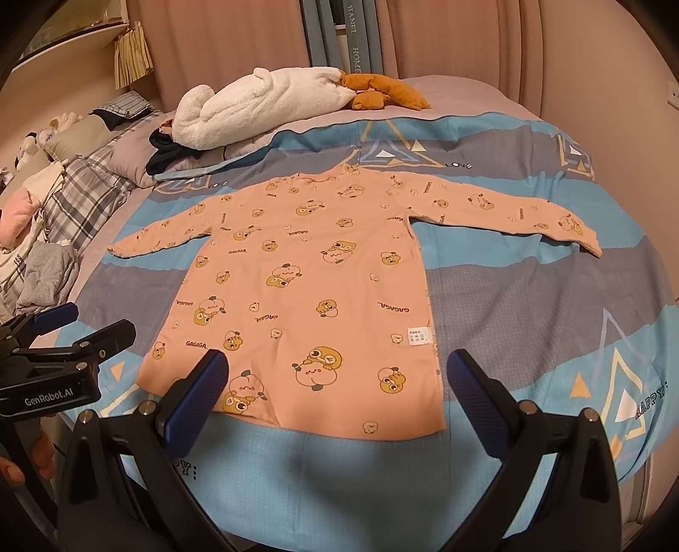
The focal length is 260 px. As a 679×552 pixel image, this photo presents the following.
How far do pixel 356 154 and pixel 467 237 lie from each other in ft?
1.15

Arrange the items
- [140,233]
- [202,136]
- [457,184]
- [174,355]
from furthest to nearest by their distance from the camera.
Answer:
[202,136] → [140,233] → [457,184] → [174,355]

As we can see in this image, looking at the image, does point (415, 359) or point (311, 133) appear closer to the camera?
point (415, 359)

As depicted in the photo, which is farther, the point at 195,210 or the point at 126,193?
the point at 126,193

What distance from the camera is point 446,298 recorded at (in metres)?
0.26

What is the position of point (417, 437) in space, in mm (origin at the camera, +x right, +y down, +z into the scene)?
(60, 126, 171)

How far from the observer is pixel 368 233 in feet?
1.14

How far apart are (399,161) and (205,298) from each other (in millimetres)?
451

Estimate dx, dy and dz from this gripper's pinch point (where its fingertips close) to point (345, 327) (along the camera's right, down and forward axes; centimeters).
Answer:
(0.3, 1.2, 12.5)

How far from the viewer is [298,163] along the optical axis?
55.7 cm

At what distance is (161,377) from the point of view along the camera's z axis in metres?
0.23

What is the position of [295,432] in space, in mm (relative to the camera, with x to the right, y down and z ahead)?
(-39, 129, 189)

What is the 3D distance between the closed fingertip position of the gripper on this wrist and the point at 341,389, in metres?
0.10

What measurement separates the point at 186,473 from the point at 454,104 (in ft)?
3.37

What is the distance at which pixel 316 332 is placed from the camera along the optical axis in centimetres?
25.5

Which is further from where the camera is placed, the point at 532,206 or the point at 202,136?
the point at 202,136

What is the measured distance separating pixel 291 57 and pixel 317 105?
2.445 feet

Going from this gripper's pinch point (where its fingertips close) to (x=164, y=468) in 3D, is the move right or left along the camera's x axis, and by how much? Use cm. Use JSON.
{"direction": "left", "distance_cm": 4.6}

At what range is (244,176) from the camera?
538 mm

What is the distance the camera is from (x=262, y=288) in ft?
1.01

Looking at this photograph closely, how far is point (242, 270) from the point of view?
33.7 centimetres

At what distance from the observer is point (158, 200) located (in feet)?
1.92

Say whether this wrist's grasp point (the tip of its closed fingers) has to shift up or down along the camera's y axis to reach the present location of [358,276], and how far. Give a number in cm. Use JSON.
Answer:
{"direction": "up", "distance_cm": 3.9}

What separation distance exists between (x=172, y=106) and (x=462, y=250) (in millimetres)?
1787

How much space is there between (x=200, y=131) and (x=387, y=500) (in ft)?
2.66

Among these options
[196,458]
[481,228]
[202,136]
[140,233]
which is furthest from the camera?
[202,136]

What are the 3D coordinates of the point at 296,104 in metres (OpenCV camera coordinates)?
(-0.121, -0.465, 0.578)
